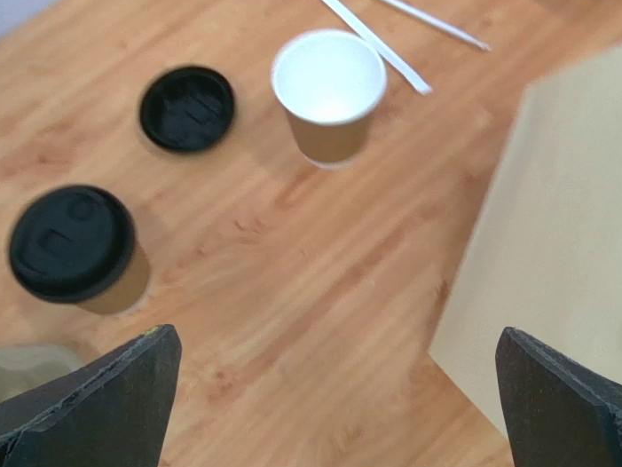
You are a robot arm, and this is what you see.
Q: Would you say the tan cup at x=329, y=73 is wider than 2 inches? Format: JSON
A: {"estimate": true}
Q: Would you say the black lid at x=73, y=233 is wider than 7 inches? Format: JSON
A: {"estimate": false}
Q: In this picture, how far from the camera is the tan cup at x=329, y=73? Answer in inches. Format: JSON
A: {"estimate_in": 17.9}
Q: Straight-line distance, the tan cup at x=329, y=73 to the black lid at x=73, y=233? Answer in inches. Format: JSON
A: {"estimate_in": 8.9}
